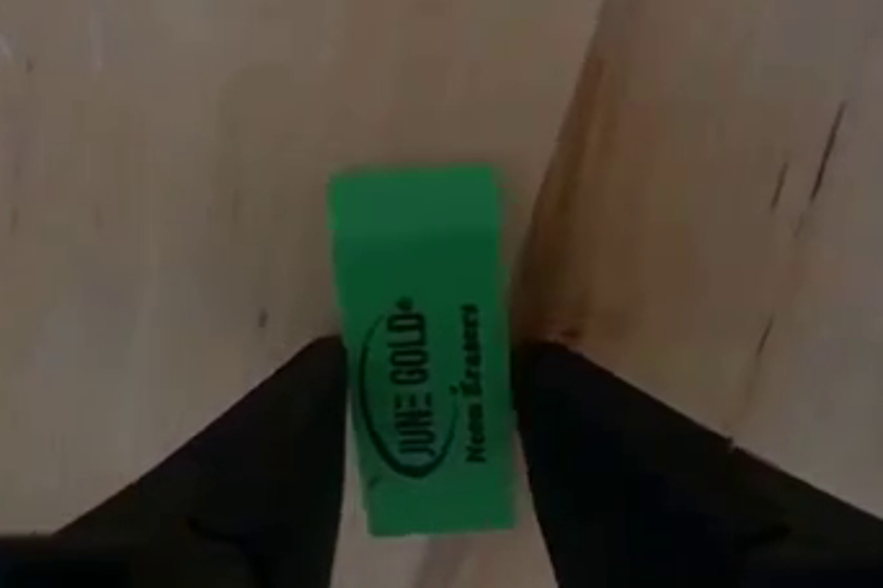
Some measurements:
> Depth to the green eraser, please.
9.6 centimetres.
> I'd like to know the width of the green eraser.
1.9 centimetres.
